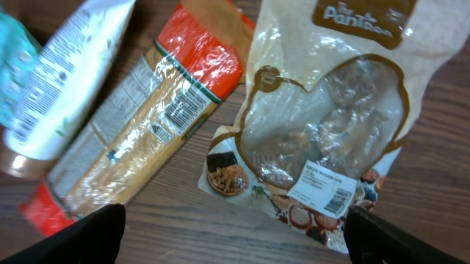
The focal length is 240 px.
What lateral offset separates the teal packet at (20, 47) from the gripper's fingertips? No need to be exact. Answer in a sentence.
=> Laterally, the teal packet at (20, 47) lies away from the gripper tips by 21 cm left.
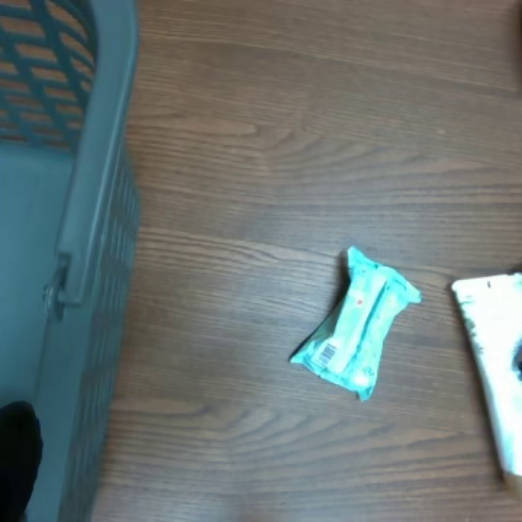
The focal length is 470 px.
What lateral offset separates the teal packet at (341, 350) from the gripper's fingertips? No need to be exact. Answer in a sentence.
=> Laterally, the teal packet at (341, 350) lies away from the gripper tips by 6 cm right.
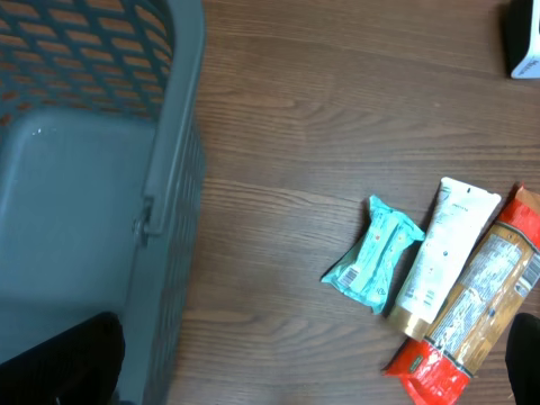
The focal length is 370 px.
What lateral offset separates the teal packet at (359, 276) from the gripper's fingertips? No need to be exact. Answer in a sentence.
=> Laterally, the teal packet at (359, 276) lies away from the gripper tips by 6 cm right.
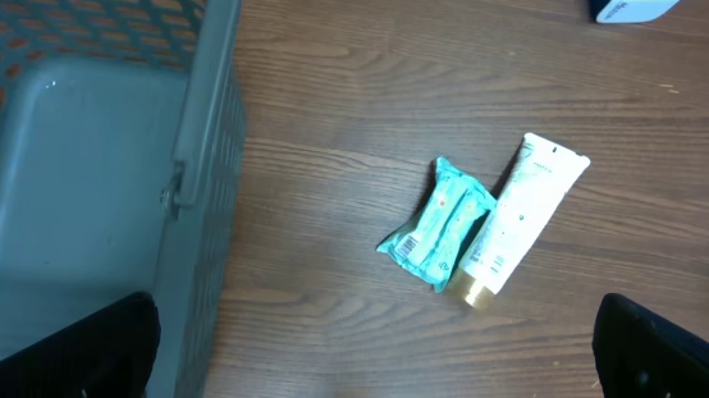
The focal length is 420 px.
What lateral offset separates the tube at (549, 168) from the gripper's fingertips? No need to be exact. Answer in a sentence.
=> Laterally, the tube at (549, 168) lies away from the gripper tips by 20 cm right.
